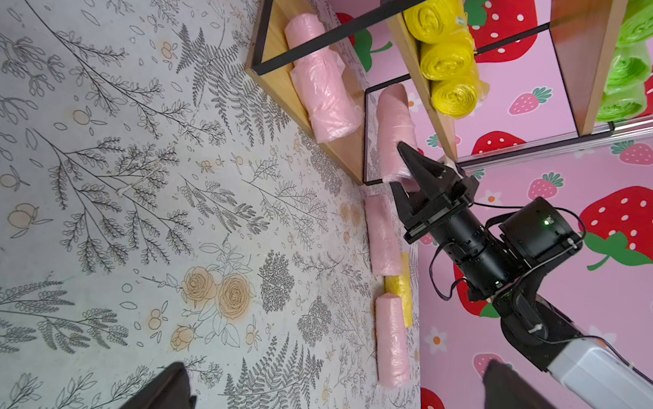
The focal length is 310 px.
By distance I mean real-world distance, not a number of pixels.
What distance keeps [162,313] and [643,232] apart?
903 mm

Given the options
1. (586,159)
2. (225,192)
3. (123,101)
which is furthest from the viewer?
(586,159)

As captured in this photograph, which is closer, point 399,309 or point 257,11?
point 257,11

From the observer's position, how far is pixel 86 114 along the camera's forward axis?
0.694ft

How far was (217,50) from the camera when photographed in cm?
31.5

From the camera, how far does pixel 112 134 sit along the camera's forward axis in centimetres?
22.3

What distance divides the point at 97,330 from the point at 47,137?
0.115 metres

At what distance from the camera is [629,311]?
591mm

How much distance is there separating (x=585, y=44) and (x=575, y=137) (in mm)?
586

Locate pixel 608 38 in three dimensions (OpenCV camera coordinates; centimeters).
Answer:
(26.5, -14.6, 27.0)

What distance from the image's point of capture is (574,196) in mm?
726

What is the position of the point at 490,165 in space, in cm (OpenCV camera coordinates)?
(48.7, -10.7, 87.3)

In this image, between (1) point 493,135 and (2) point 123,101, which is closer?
(2) point 123,101

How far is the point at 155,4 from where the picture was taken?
10.40 inches

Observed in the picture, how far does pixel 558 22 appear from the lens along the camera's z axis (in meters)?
0.412

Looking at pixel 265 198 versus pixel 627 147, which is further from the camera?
pixel 627 147

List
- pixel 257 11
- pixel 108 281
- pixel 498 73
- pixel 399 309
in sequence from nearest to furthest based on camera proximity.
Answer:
pixel 108 281, pixel 257 11, pixel 399 309, pixel 498 73

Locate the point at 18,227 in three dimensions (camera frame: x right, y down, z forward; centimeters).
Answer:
(-16.9, 1.2, 17.8)

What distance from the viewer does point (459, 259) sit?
0.360 m

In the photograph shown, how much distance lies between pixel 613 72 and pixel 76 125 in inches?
19.94

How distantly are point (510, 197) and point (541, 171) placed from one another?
0.340ft

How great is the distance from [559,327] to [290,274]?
0.296m

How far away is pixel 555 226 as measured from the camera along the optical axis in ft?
1.033
